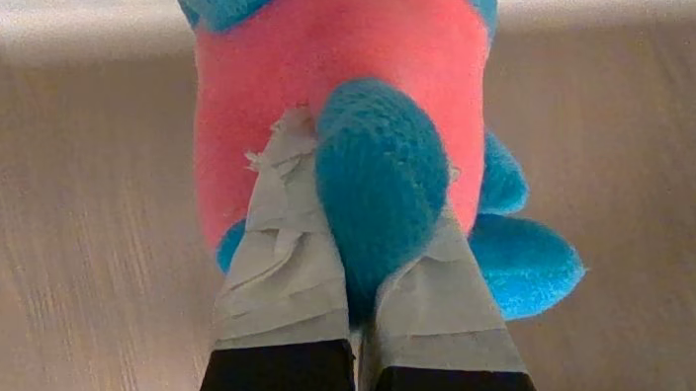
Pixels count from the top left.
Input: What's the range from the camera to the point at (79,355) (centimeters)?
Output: 46 cm.
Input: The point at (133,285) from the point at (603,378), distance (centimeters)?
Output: 39 cm.
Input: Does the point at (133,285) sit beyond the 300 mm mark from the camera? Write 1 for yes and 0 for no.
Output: 1
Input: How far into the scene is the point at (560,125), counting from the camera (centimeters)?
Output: 52 cm.
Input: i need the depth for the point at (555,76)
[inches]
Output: 20 in.
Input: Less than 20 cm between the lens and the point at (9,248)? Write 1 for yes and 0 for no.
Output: 0
